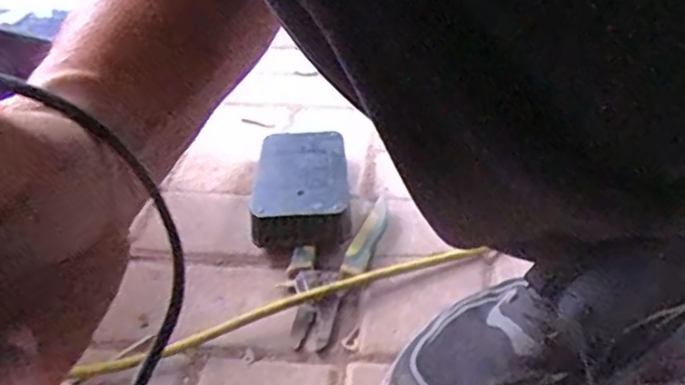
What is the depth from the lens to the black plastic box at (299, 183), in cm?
61.2
